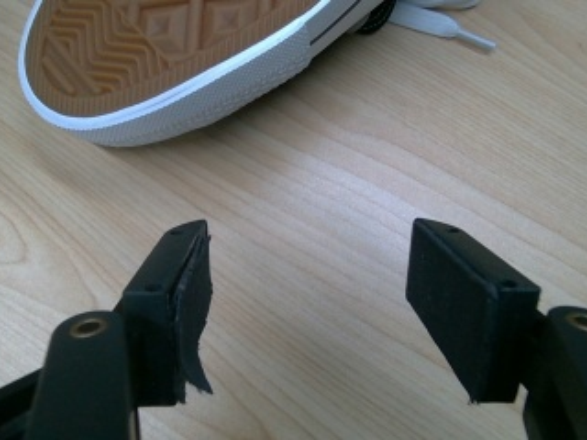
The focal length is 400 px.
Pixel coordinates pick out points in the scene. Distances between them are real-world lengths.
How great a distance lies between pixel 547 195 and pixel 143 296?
0.178m

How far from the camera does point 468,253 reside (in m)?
0.083

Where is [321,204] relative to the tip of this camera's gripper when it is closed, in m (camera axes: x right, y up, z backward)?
(0.008, 0.013, -0.056)

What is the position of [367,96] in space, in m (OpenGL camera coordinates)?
(0.035, 0.058, -0.188)

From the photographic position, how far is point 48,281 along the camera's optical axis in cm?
14.9

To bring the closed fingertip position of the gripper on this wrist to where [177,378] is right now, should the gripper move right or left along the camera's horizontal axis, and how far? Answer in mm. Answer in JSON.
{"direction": "left", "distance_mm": 25}

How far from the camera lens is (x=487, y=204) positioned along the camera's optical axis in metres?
0.174

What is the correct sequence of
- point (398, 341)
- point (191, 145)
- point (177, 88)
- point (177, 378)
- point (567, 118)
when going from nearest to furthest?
1. point (177, 378)
2. point (177, 88)
3. point (398, 341)
4. point (191, 145)
5. point (567, 118)

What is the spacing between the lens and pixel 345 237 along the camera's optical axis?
0.164 metres

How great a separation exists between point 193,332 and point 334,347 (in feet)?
0.273

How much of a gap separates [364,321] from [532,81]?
146mm

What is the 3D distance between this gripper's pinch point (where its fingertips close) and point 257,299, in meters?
0.050

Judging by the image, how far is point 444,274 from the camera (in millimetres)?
86

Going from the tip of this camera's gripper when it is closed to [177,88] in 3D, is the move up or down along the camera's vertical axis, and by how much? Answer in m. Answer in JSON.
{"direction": "up", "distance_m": 0.050}

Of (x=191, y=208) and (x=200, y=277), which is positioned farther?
(x=191, y=208)

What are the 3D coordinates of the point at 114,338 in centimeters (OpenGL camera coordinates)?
(-2.8, -1.9, -6.2)

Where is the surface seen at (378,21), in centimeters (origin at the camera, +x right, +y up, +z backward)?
(4.1, 9.7, -19.5)

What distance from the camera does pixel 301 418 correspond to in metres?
0.141

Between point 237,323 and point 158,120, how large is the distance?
0.079 metres

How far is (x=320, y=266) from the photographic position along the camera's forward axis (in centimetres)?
15.9

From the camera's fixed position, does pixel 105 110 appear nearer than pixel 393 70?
Yes

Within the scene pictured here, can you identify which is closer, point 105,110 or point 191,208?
point 105,110

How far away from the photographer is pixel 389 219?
0.553 feet

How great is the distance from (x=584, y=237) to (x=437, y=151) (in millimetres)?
70

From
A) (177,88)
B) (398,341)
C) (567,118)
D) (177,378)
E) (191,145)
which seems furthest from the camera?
(567,118)

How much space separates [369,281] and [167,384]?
0.338 feet

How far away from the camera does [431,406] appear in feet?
0.478
